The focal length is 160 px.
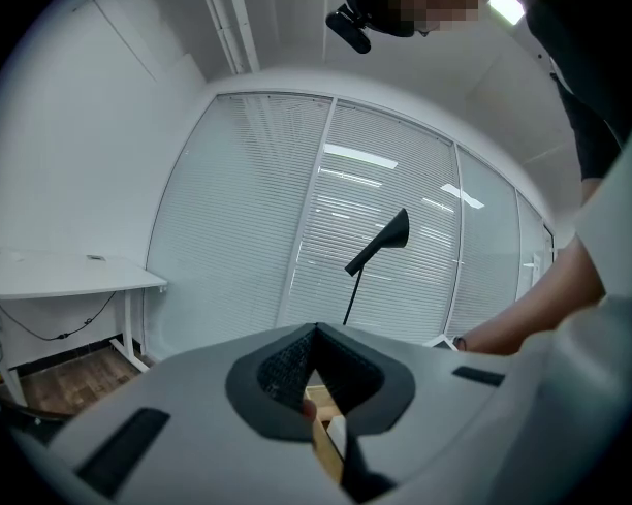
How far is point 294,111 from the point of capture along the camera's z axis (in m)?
0.871

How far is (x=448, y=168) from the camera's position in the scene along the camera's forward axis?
0.892 m

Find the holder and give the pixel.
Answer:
(324, 427)

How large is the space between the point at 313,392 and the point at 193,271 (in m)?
0.915

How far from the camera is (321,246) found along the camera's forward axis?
2.734ft

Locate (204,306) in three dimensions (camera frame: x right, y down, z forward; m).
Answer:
(-0.662, 0.325, 0.794)

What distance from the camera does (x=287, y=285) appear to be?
812 millimetres

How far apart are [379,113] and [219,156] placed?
3.946 feet

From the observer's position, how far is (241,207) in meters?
0.828

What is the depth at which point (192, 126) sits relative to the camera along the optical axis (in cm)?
82.8

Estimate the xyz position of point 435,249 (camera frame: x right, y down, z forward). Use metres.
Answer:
(0.754, -0.017, 0.852)

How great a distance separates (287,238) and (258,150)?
1.988 ft

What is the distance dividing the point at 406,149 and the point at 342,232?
2.586ft

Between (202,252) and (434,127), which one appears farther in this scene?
(434,127)

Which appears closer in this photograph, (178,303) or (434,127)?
(178,303)

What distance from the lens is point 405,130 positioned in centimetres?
89.7

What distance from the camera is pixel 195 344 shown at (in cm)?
77.7
